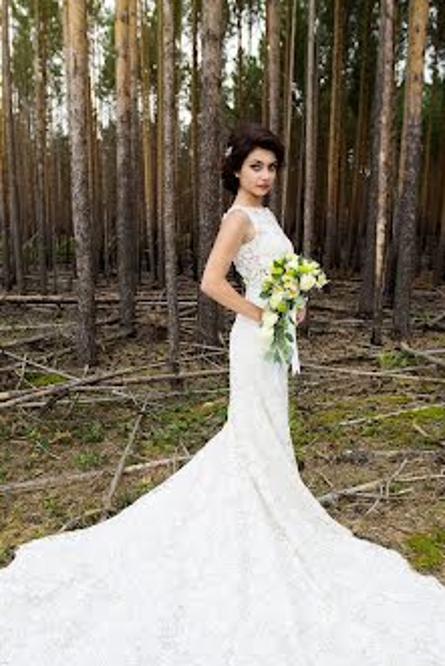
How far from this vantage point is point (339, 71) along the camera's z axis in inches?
662

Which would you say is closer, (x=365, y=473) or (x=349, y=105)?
(x=365, y=473)

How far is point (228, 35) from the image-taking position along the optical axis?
66.0 ft

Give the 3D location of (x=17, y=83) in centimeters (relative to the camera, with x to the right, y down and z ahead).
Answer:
(-1079, -1314, 2954)

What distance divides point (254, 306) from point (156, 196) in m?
13.9

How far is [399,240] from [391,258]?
6.22 m

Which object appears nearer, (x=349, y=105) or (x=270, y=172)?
(x=270, y=172)

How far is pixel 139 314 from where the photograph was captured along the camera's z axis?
39.6 ft

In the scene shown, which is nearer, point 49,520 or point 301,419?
point 49,520

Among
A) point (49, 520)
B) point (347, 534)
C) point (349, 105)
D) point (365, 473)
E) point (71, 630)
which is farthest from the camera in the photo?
point (349, 105)

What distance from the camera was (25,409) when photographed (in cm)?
680

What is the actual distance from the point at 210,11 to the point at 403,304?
5.77 m

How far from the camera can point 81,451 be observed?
19.3ft

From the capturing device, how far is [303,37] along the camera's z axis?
65.9ft

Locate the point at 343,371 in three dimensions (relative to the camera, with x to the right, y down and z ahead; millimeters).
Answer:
(1736, 547, 8138)

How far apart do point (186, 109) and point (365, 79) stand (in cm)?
902

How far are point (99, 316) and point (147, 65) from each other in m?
12.6

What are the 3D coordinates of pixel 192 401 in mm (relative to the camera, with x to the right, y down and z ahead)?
(-399, 905, 7515)

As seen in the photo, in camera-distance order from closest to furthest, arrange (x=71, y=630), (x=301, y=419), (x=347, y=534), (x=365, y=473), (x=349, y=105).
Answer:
(x=71, y=630), (x=347, y=534), (x=365, y=473), (x=301, y=419), (x=349, y=105)

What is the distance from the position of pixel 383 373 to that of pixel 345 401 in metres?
0.89

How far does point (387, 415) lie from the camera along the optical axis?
6.75 m

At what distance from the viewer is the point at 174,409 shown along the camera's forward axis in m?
7.17
